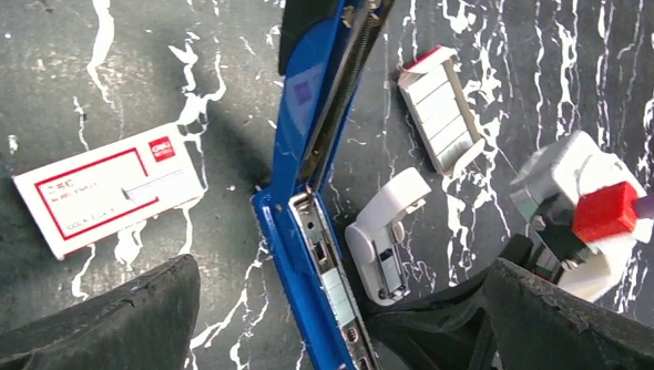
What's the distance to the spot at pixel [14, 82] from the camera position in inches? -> 8.1
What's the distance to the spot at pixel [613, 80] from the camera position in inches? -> 17.4
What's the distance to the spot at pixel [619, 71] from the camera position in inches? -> 17.5
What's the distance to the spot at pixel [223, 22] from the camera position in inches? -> 9.8
